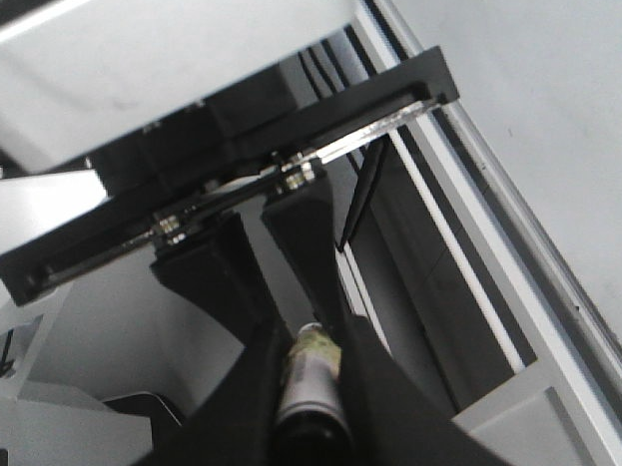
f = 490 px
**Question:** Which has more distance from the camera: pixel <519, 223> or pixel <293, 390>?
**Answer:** pixel <519, 223>

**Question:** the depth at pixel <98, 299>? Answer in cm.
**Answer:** approximately 115.4 cm

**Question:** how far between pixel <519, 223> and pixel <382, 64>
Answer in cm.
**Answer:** approximately 24.2 cm

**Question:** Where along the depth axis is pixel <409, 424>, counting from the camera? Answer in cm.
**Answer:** approximately 7.3 cm

